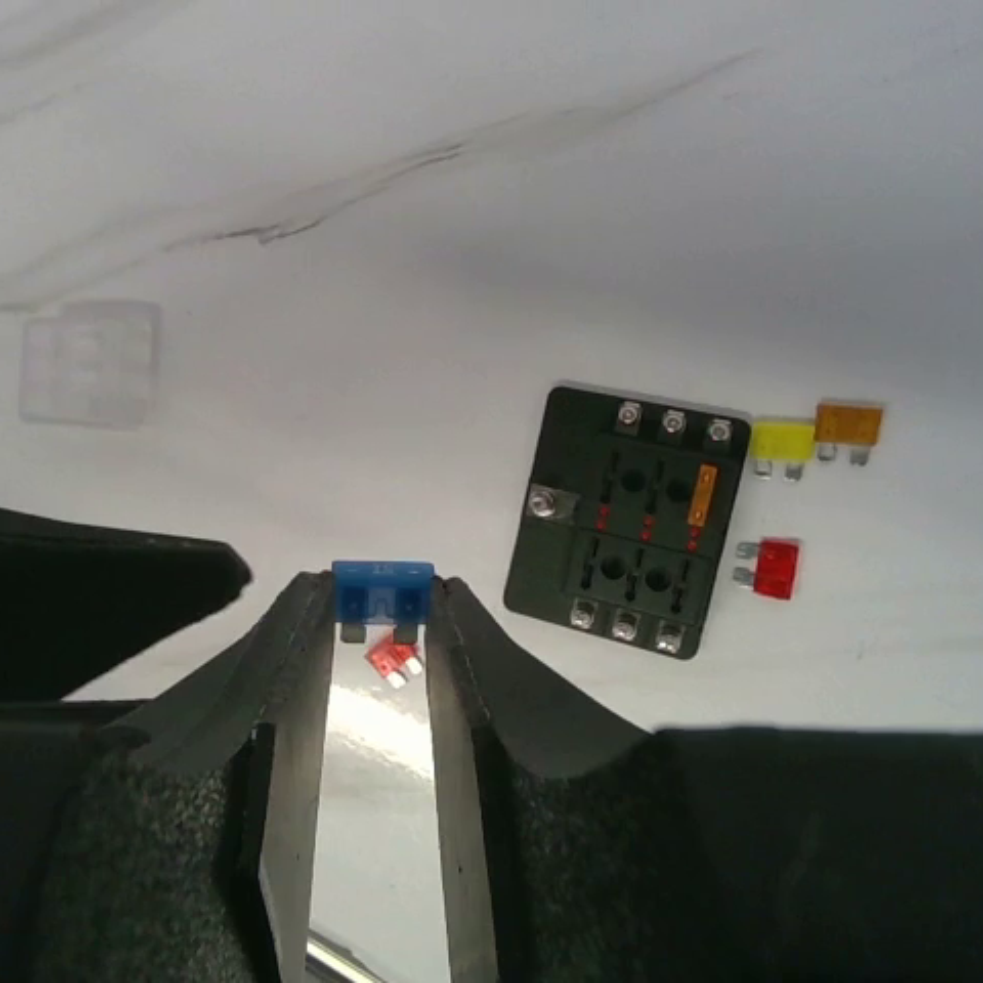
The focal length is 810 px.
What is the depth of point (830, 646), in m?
0.265
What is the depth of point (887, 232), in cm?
25.4
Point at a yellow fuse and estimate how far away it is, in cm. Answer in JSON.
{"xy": [779, 439], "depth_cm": 26.6}
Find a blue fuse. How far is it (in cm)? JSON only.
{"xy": [377, 592], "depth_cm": 14.5}
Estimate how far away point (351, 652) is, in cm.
33.2
